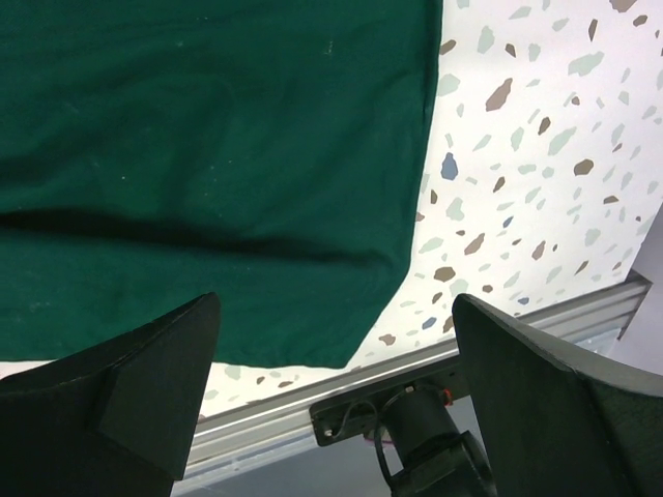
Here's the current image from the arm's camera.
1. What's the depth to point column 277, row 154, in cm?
Roughly 23.3 centimeters.
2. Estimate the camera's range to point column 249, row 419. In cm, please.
Maybe 37.5 centimeters.
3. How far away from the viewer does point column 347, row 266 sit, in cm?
The depth is 30.0 centimeters.
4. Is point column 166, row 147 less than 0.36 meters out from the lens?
Yes
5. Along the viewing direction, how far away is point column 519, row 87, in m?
It's roughly 0.258 meters from the lens.
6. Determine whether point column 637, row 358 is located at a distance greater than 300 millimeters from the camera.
Yes
